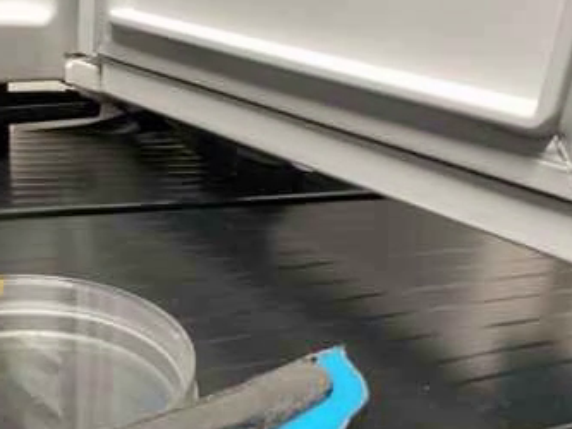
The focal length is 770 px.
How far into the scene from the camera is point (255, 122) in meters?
0.37

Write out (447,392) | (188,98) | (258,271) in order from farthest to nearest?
(188,98)
(258,271)
(447,392)

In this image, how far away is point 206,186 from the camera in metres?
0.44

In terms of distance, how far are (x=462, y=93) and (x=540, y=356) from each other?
100 mm

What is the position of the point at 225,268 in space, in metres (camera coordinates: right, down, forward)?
(-0.026, 0.023, 0.327)

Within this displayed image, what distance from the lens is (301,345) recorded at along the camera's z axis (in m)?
0.27

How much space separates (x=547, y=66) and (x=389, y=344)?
0.11 metres

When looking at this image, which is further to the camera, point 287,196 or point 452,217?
point 287,196

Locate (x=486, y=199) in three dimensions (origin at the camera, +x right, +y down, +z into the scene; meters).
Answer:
(0.073, -0.005, 0.286)

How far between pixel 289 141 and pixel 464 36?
99 mm

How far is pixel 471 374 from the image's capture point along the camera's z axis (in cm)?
26.5

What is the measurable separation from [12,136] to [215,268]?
238mm

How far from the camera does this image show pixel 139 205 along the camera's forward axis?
0.40m

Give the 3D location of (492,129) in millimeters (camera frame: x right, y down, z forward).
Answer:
(72, -29, 279)

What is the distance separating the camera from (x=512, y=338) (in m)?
0.30

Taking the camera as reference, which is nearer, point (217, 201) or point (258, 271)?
point (258, 271)

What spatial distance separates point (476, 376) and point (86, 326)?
0.13 m

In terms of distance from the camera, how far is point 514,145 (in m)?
0.27

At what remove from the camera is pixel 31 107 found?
0.46 meters

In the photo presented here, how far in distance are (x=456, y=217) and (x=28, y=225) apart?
0.19 metres

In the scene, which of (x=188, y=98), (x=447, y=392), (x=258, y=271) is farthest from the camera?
(x=188, y=98)

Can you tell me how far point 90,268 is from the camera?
0.31m

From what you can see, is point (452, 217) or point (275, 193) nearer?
point (452, 217)
